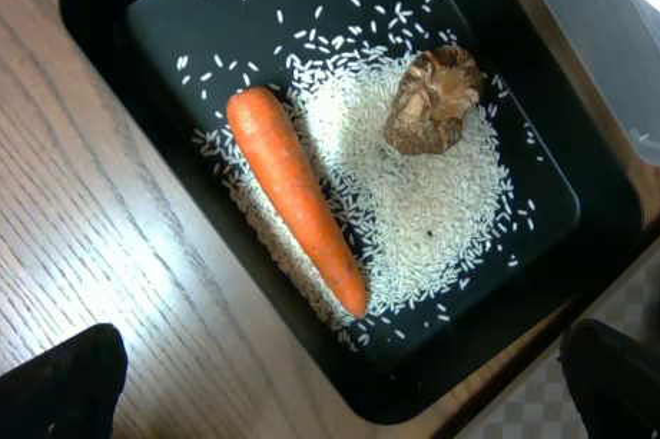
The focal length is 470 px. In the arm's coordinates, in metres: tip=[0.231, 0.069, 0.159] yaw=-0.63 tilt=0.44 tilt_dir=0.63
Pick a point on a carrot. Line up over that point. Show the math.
Carrot: pixel (261, 123)
Spot straight below the gripper: (303, 235)
Error right in the picture ≈ -0.022 m
Error up in the picture ≈ 0.057 m
Picture right, in the arm's axes = (cos(yaw), sin(yaw)) = (cos(-0.63), sin(-0.63)) = (0.808, -0.589)
Picture up, in the arm's axes = (-sin(yaw), cos(yaw)) = (0.589, 0.808)
Move = error right · picture right + error up · picture up = -0.022 · (0.808, -0.589) + 0.057 · (0.589, 0.808) = (0.016, 0.059) m
New position = tip + move = (0.231, 0.069) + (0.016, 0.059) = (0.247, 0.128) m
Distance to move = √(0.016² + 0.059²) = 0.061 m
Already lined up (within 0.02 m)? 0.061 ≥ 0.02, so no
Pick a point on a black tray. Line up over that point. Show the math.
Black tray: pixel (152, 7)
Spot straight below the gripper: (303, 235)
Error right in the picture ≈ -0.081 m
Error up in the picture ≈ 0.119 m
Picture right, in the arm's axes = (cos(yaw), sin(yaw)) = (cos(-0.63), sin(-0.63)) = (0.808, -0.589)
Picture up, in the arm's axes = (-sin(yaw), cos(yaw)) = (0.589, 0.808)
Move = error right · picture right + error up · picture up = -0.081 · (0.808, -0.589) + 0.119 · (0.589, 0.808) = (0.005, 0.144) m
New position = tip + move = (0.231, 0.069) + (0.005, 0.144) = (0.236, 0.213) m
Distance to move = √(0.005² + 0.144²) = 0.144 m
Already lined up (within 0.02 m)? 0.144 ≥ 0.02, so no
